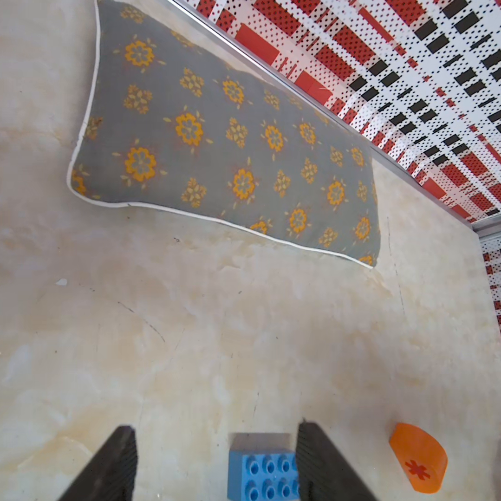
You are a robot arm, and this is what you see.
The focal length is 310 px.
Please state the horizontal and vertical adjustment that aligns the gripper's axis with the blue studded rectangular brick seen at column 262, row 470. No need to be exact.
4 cm to the right, 16 cm down

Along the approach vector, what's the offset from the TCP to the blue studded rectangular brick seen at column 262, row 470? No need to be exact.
9 cm

